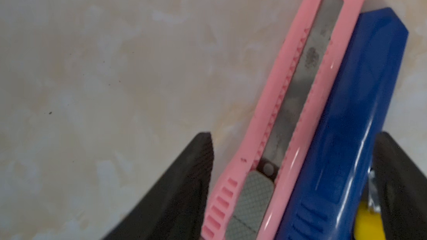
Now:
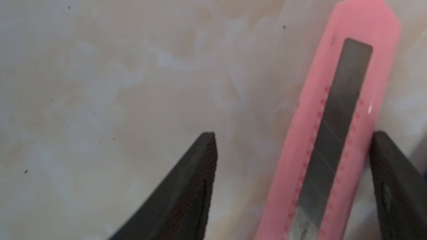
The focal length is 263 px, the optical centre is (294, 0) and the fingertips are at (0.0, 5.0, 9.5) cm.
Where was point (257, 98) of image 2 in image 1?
[230, 41]
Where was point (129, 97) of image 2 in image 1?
[131, 47]
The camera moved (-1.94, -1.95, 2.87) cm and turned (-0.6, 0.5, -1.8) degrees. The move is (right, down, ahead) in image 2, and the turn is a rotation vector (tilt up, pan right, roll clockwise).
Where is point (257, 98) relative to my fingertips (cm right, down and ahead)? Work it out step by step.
Match in image 1: (230, 41)
Lens distortion: small
With the camera's turn undone = (230, 41) rotated by (0.6, -0.5, 1.8) degrees = (226, 36)
Shift in y = 36 - 98 = -62 px
Pixels from centre = 36 - 0 = 36 px
Depth = (focal length · move down - pixels from centre · move ahead) / shift = (263 · (-1.95) - 36 · 2.87) / (-62) = (-512.85 - 103.32) / (-62) = -616.17 / (-62) = 9.9 cm
Right of the camera ≈ -1.4 cm
Down from the camera ≈ 3.5 cm
Offset = (right, down, depth) - fingertips = (-1.4, 3.5, 9.9) - (0.0, 5.0, 9.5) = (-1.4, -1.5, 0.4) cm
Between the fingers? maybe
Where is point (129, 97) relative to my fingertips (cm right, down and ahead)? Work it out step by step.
Match in image 1: (131, 47)
Lens distortion: small
With the camera's turn undone = (131, 47) rotated by (0.6, -0.5, 1.8) degrees = (127, 39)
Shift in y = 39 - 97 = -58 px
Pixels from centre = 39 - 0 = 39 px
Depth = (focal length · move down - pixels from centre · move ahead) / shift = (263 · (-1.95) - 39 · 2.87) / (-58) = (-512.85 - 111.93) / (-58) = -624.78 / (-58) = 10.8 cm
Right of the camera ≈ -6.8 cm
Down from the camera ≈ 3.7 cm
Offset = (right, down, depth) - fingertips = (-6.8, 3.7, 10.8) - (0.0, 5.0, 9.5) = (-6.8, -1.3, 1.3) cm
Between the fingers? no
